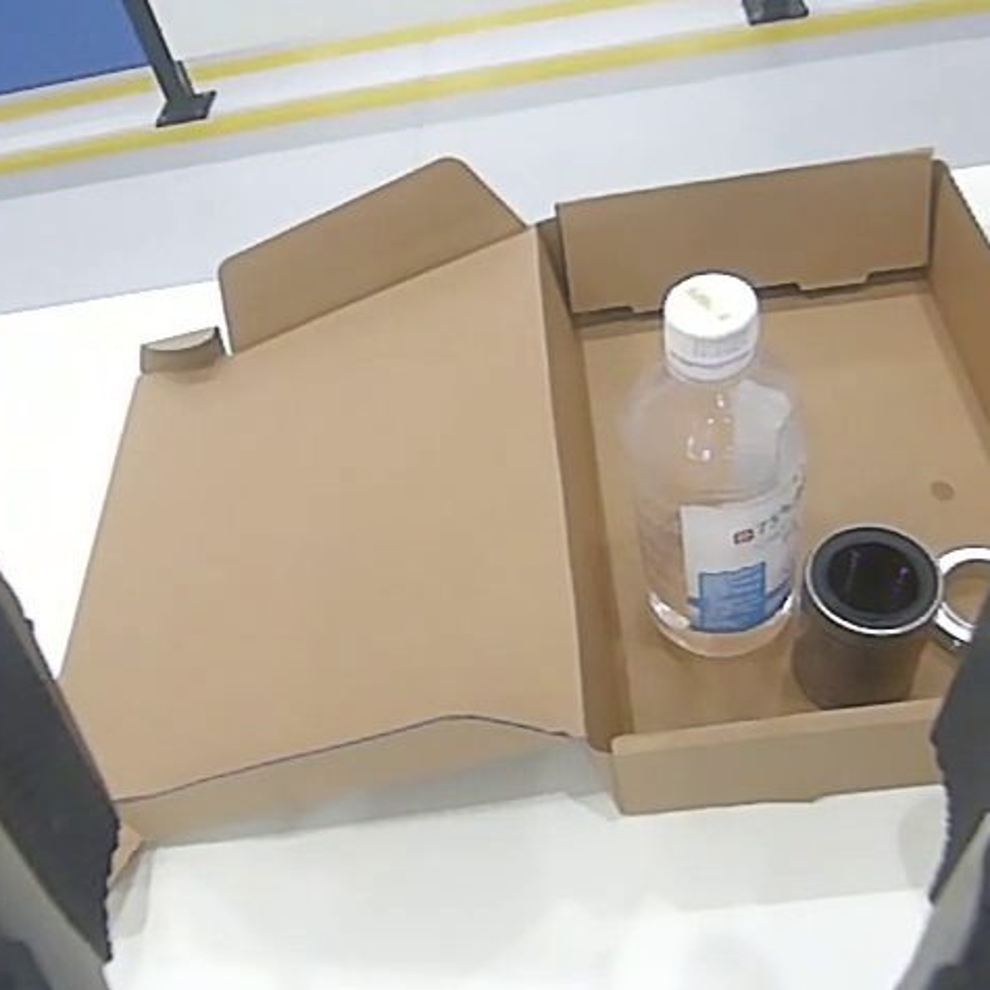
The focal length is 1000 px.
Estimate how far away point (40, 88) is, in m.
2.614
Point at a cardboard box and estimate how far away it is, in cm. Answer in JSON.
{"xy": [363, 561], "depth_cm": 46.0}
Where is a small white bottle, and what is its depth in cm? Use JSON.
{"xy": [715, 432], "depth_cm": 34.0}
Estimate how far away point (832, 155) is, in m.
1.932
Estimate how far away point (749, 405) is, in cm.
33.9
